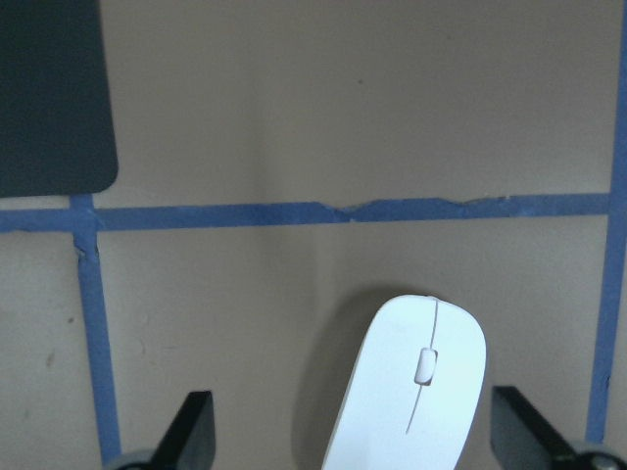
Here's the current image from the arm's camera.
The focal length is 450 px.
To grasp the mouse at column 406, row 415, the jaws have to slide right.
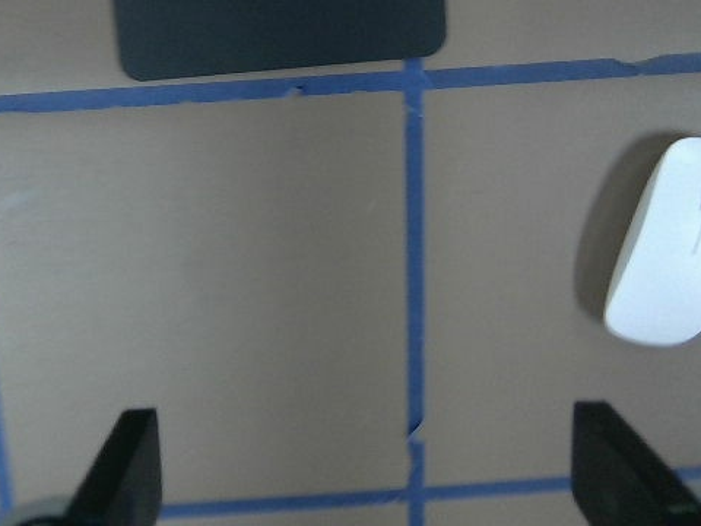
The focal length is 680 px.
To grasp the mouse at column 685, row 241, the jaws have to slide right.
